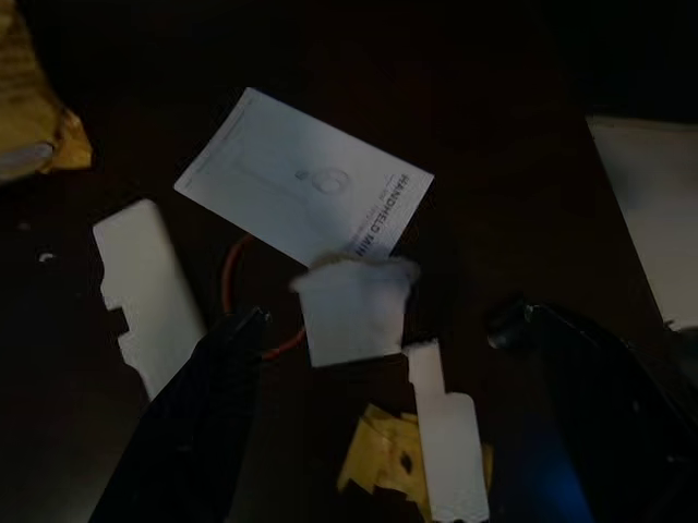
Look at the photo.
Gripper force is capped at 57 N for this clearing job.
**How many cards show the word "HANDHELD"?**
Just one

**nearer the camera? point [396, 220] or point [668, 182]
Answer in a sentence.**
The nearer one is point [396, 220].

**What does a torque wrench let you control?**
How tightly a bolt is turned

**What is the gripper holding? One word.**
Nothing

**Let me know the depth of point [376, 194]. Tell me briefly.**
19.2 centimeters from the camera.

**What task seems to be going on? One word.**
Sorting

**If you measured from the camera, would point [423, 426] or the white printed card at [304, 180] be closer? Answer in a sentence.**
Point [423, 426] is the nearer one.

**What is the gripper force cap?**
57 N

